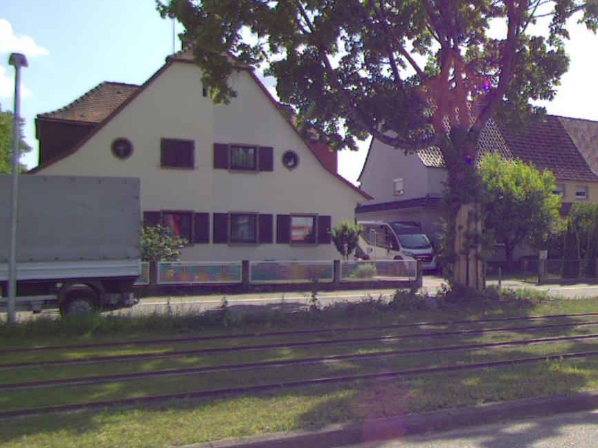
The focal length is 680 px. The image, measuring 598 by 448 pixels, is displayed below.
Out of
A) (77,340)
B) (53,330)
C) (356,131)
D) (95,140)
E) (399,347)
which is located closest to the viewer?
(399,347)

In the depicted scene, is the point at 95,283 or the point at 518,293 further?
the point at 518,293

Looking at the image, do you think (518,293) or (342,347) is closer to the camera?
(342,347)

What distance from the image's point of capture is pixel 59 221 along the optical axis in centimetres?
1419

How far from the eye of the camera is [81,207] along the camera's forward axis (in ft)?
47.0

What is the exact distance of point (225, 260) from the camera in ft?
92.4

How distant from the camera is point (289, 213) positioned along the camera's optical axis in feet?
99.4

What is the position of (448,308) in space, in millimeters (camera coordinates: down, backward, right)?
(1787, -14733, 3291)

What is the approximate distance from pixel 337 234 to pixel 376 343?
18.9 m

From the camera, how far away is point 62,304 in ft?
46.2

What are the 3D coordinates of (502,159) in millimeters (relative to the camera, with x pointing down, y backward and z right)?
(-3311, -34636, 10664)

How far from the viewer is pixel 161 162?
28.5 metres

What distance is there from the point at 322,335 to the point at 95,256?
18.0 ft

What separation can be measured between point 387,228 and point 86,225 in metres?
22.5

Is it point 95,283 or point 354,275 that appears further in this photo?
point 354,275

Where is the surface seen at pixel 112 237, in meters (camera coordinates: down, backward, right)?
(0.26, -14.43, -3.52)

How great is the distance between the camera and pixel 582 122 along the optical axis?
45588 millimetres

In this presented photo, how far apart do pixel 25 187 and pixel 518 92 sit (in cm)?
1220

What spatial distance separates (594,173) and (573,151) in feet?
7.30

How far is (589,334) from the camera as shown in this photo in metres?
10.5

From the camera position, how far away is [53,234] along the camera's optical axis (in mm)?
14168

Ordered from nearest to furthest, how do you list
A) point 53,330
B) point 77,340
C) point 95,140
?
point 77,340, point 53,330, point 95,140

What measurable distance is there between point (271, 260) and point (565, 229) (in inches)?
497
